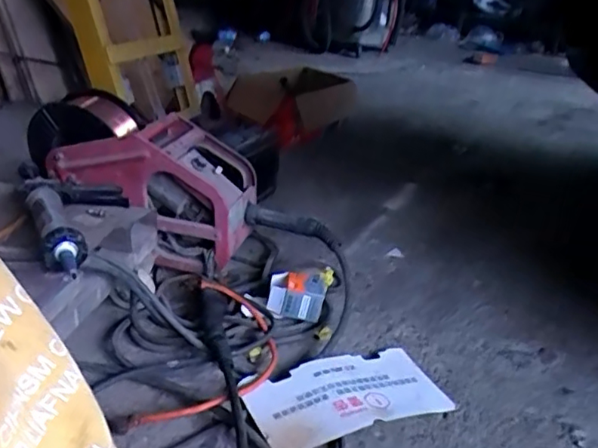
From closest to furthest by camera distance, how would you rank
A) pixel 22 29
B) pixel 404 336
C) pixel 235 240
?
1. pixel 404 336
2. pixel 235 240
3. pixel 22 29

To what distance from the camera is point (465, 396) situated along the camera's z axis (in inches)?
42.67

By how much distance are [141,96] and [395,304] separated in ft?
3.62

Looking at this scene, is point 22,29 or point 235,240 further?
point 22,29

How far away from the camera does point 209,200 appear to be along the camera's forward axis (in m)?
1.24

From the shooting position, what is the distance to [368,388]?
3.432ft

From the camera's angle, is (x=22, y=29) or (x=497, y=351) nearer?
(x=497, y=351)

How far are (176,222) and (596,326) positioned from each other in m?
0.98

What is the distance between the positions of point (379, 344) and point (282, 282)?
244 millimetres

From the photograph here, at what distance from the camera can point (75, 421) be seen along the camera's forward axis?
0.26 meters

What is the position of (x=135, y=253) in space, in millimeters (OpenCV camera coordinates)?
(-314, 57, 1127)

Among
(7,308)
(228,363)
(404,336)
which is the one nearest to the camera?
(7,308)

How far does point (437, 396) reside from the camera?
107.4cm

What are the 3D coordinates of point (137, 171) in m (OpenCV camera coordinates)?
(-0.345, -0.112, 1.249)

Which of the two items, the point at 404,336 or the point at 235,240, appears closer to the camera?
the point at 404,336

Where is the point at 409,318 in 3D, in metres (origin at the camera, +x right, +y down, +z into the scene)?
(0.247, 0.211, 1.308)

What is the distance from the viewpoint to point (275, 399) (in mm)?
1003

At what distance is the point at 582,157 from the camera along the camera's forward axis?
1591 millimetres

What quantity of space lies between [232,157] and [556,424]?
878 millimetres

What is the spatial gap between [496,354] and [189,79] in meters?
1.35

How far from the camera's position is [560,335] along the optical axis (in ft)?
4.25

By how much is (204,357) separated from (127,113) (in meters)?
0.60

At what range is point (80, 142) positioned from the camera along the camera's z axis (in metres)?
1.33
